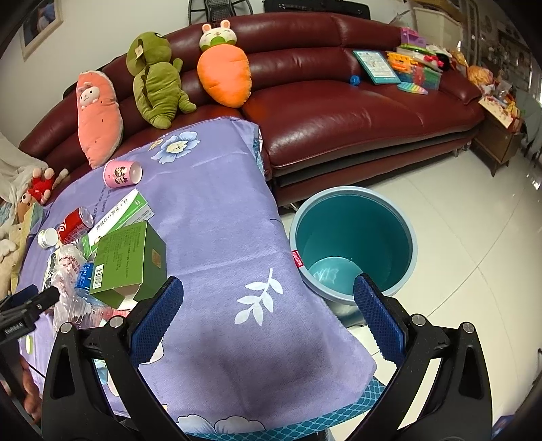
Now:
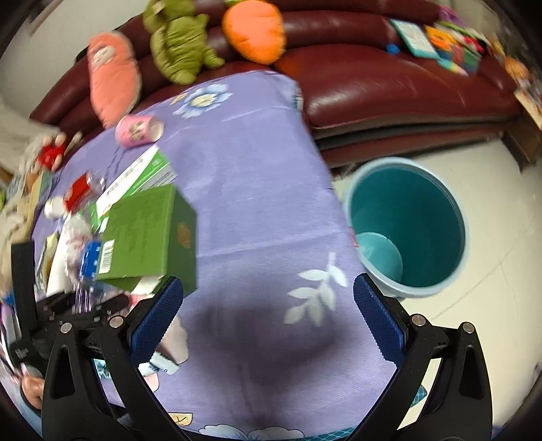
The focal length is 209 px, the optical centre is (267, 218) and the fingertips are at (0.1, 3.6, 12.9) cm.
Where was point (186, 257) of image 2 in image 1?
[159, 274]
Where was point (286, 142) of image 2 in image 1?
[241, 184]
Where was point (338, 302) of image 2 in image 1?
[276, 305]
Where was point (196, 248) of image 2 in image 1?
[168, 270]
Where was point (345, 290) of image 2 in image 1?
[282, 296]
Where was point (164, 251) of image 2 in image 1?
[143, 269]
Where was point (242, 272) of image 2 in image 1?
[203, 286]
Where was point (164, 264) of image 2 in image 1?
[143, 278]
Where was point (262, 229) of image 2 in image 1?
[219, 253]
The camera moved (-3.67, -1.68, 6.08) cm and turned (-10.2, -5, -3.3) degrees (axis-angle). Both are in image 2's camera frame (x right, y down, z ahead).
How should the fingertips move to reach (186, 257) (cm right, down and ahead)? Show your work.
Same point in image 1: (159, 274)
Lens distortion: too large to triangulate
Estimated depth: about 19.5 cm
Right of the camera: about -8.1 cm
Down from the camera: about 3.8 cm
From the fingertips = (right, down, depth) - fingertips = (-8.1, 3.8, 19.5) - (0.1, 3.6, 12.9) = (-8.2, 0.2, 6.6) cm
Between the fingers? no
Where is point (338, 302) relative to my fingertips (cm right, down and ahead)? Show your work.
Same point in image 1: (276, 305)
Lens distortion: too large to triangulate
Estimated depth: about 17.0 cm
Right of the camera: about 6.4 cm
Down from the camera: about 7.5 cm
From the fingertips = (right, down, depth) - fingertips = (6.4, 7.5, 17.0) - (0.1, 3.6, 12.9) = (6.3, 3.9, 4.1) cm
Between the fingers? no
